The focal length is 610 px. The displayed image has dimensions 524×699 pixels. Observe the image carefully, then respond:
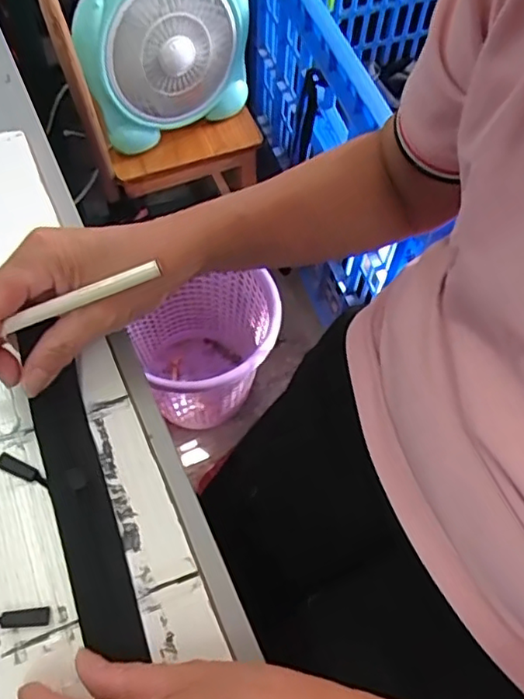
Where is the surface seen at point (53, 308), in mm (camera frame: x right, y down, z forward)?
(-114, -22, 330)

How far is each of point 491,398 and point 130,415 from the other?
20.8cm

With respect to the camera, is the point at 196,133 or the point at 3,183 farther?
the point at 196,133

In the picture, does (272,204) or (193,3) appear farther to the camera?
(193,3)

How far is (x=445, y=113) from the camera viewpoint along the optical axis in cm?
34.6

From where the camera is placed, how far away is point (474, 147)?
0.969ft

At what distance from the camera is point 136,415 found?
367 millimetres

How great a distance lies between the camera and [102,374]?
14.50 inches

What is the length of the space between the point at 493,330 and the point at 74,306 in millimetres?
225

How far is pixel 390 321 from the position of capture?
45.4 cm

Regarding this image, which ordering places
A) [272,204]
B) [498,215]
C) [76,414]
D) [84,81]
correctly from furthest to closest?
[84,81], [272,204], [76,414], [498,215]

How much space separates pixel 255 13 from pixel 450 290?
2.654 ft

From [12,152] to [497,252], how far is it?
0.373 m

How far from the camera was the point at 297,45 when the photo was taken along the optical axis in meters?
0.927

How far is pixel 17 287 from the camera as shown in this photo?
314mm

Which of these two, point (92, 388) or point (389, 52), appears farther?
point (389, 52)

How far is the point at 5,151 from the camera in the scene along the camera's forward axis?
1.555 ft

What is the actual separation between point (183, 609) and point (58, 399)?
0.140 metres

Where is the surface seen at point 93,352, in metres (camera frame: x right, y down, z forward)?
(-0.102, 0.002, 0.366)

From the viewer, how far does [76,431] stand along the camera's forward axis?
0.353 metres

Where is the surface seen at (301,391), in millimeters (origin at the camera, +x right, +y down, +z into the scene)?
(36, 40, 565)

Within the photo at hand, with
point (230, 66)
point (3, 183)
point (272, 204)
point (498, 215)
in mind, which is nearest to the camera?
point (498, 215)

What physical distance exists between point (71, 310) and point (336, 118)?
0.661m
